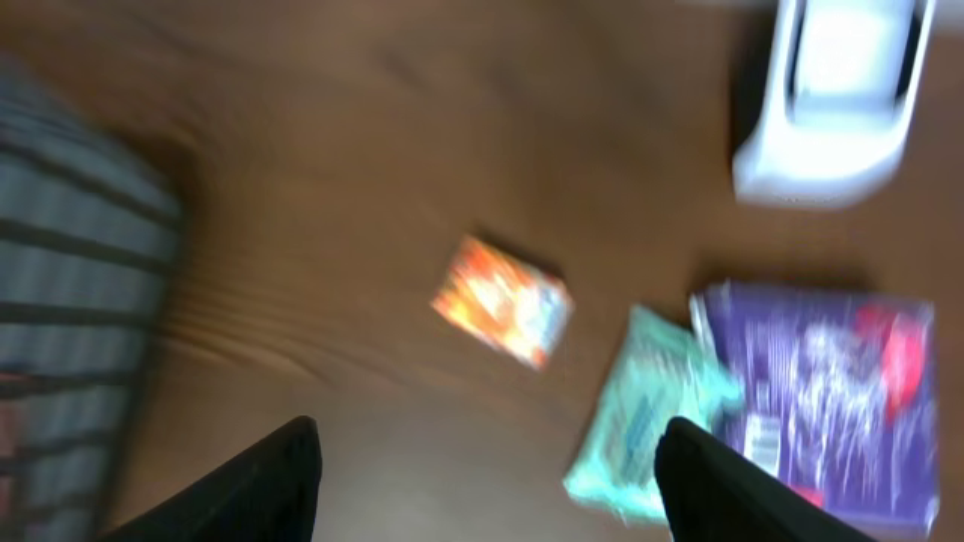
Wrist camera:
[request] Suppose the red-orange packet at column 500, row 298 gets packed so it sits right over the teal packet at column 668, row 383. In the photo, does the red-orange packet at column 500, row 298 move right or left?
A: right
B: left
[reply] A
[request] If a sideways scanning beam hits the red-orange packet at column 500, row 298 after the teal packet at column 668, row 383, is it travelling toward the right or left?
A: left
B: right
[reply] A
